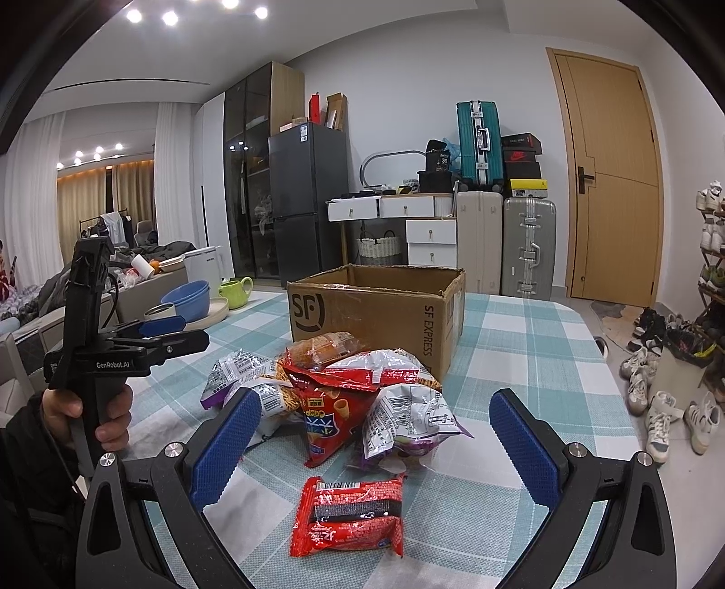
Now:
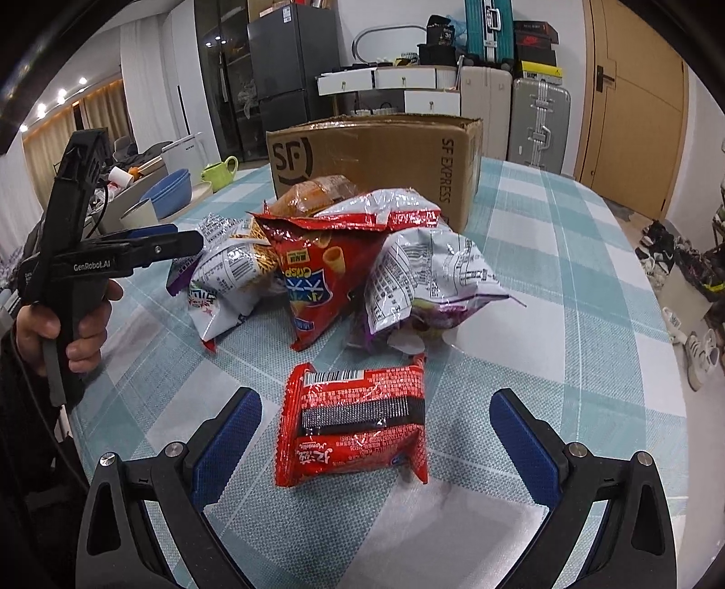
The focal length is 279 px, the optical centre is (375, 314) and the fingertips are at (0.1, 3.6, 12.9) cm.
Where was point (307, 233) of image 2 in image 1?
[323, 387]
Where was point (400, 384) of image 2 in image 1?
[385, 492]
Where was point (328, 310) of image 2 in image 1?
[335, 440]
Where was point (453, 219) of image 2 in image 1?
[435, 368]
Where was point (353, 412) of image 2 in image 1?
[351, 508]
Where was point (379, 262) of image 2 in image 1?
[373, 410]
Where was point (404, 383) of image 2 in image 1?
[387, 491]
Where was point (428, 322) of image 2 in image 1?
[407, 452]
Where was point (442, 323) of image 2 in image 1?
[416, 452]
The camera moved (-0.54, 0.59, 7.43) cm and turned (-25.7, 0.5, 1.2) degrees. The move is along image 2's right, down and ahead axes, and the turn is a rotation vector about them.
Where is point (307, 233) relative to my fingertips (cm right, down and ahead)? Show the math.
Match in image 1: (323, 387)
Lens distortion: too large to triangulate
Estimated depth: about 15.6 cm
Right of the camera: about -4.0 cm
Down from the camera: about -4.8 cm
Offset = (right, down, depth) - fingertips = (-4.0, -4.8, 15.6) - (0.1, 3.6, 12.9) = (-4.1, -8.4, 2.7) cm
Between the fingers? no
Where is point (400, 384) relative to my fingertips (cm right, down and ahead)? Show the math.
Match in image 1: (385, 492)
Lens distortion: too large to triangulate
Estimated depth: about 13.5 cm
Right of the camera = (x - centre x) * depth / focal length = (400 - 375) * 13.5 / 279 = 1.2 cm
Down from the camera = (y - centre y) * depth / focal length = (384 - 314) * 13.5 / 279 = 3.4 cm
Offset = (right, down, depth) - fingertips = (1.2, 3.4, 13.5) - (0.1, 3.6, 12.9) = (1.1, -0.2, 0.6) cm
Between the fingers? maybe
